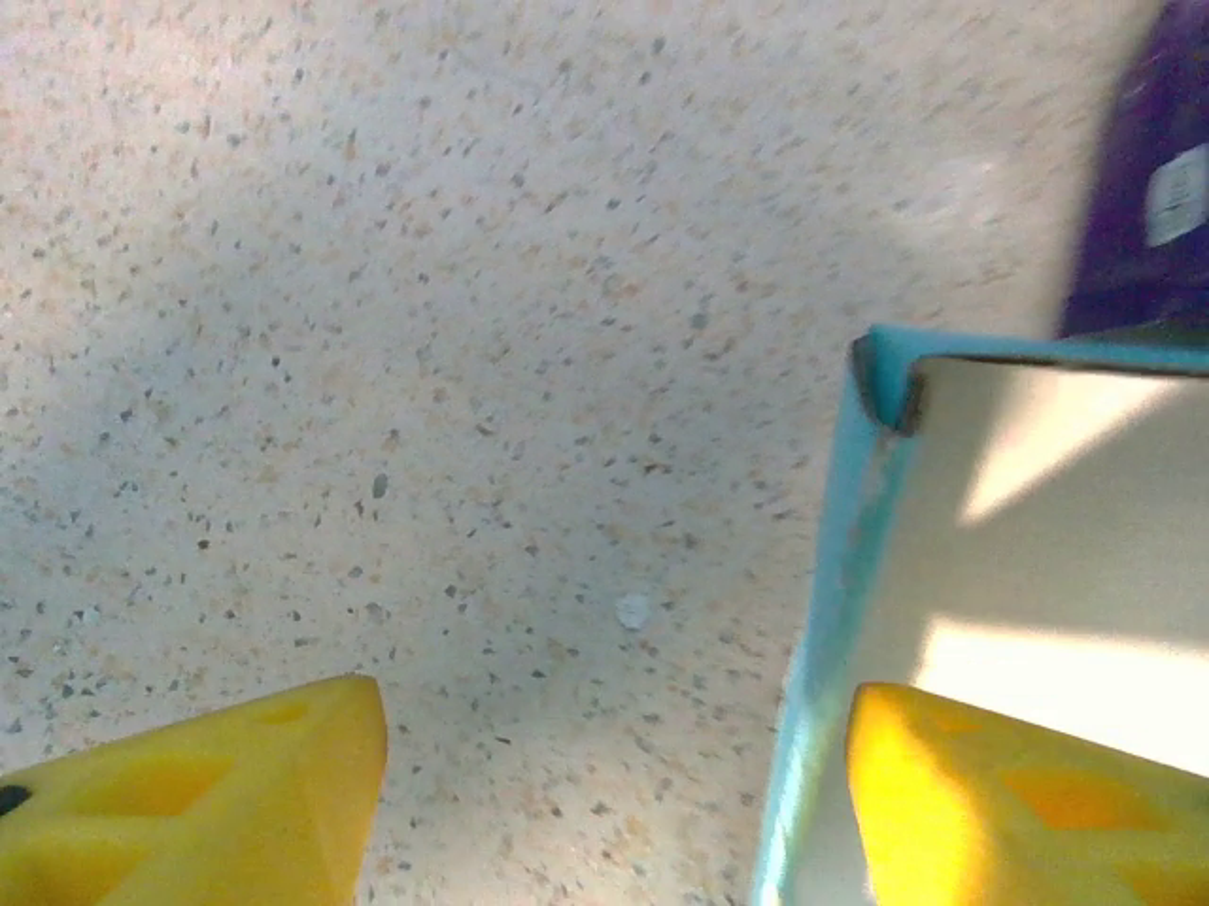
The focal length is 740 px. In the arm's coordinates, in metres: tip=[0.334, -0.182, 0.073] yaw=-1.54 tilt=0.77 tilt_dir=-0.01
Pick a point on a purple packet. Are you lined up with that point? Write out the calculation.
Purple packet: at (1143, 253)
Going straight down, the gripper lands at: (603, 703)
Error right in the image ≈ 0.117 m
Error up in the image ≈ 0.094 m
Image right, in the arm's axes = (cos(yaw), sin(yaw)) = (cos(-1.54), sin(-1.54)) = (0.031, -1.000)
Image up, in the arm's axes = (-sin(yaw), cos(yaw)) = (1.000, 0.031)
Move = error right * image right + error up * image up = 0.117 * (0.031, -1.000) + 0.094 * (1.000, 0.031) = (0.098, -0.114) m
New position = tip + move = (0.334, -0.182) + (0.098, -0.114) = (0.432, -0.296) m
Length of the move = sqrt(0.098^2 + (-0.114)^2) = 0.150 m
Lined up (within 0.02 m)? 0.150 >= 0.02, so no
